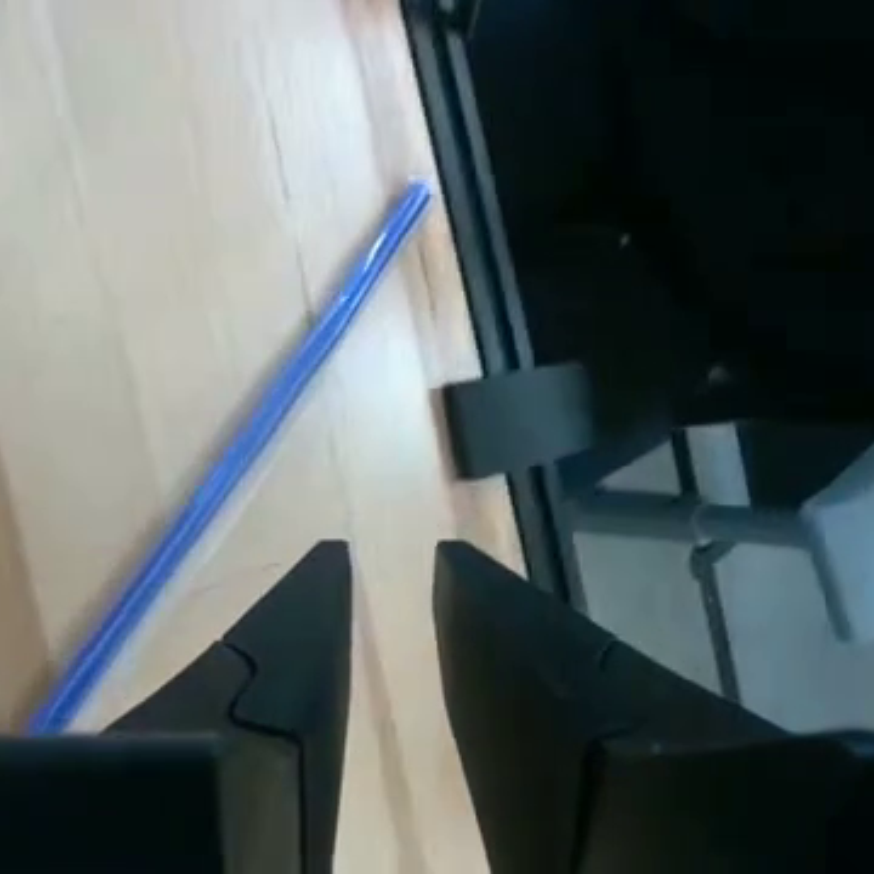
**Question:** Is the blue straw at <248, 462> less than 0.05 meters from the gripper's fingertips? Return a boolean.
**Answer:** False

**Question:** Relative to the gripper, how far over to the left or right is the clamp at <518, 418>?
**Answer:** 4.1 centimeters to the right.

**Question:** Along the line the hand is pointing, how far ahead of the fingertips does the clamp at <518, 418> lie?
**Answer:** 10.5 centimeters.

